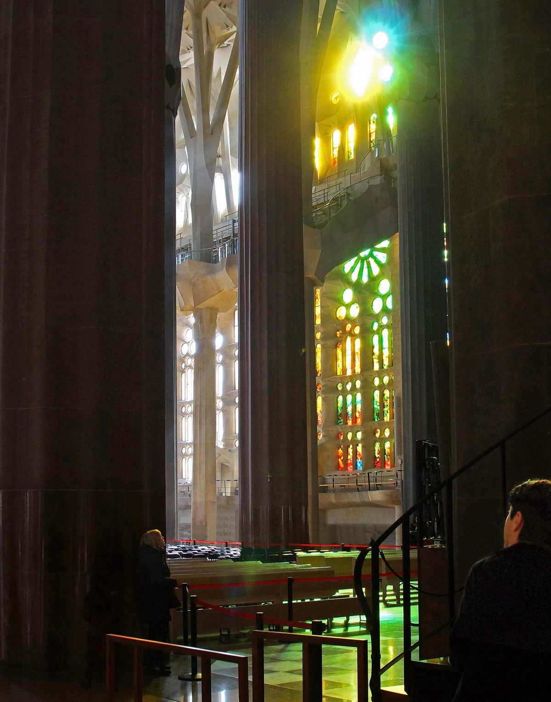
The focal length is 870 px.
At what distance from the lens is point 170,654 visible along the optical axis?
8.10 metres

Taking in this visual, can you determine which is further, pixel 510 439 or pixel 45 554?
pixel 45 554

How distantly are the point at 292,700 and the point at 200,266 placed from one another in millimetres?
30391

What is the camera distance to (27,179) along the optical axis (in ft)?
26.9

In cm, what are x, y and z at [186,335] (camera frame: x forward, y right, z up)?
(4916, -506, 87)

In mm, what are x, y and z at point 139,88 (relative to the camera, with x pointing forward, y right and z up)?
(8562, -1344, 2590)

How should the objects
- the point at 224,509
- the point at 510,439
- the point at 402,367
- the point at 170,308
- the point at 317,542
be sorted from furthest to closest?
the point at 224,509, the point at 317,542, the point at 170,308, the point at 402,367, the point at 510,439

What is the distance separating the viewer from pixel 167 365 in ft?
84.3

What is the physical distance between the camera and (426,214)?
16984 millimetres

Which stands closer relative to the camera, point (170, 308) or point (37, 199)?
point (37, 199)

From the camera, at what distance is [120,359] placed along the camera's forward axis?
319 inches

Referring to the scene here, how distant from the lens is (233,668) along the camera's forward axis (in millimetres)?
7785

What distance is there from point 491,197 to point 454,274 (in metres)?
0.63

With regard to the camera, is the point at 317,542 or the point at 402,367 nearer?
the point at 402,367

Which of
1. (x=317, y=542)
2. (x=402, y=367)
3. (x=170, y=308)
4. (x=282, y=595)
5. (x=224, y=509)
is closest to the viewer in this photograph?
(x=282, y=595)

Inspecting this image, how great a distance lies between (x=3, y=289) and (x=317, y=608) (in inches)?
183

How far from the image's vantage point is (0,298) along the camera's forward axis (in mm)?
8234

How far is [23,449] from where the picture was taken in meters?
7.88

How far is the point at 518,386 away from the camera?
19.7 feet

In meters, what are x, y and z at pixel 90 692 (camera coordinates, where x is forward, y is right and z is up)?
(6.78, -1.44, -2.67)

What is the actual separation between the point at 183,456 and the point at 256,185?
103 feet

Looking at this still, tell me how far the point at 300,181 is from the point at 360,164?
17304 mm

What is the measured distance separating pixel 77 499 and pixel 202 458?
2976cm
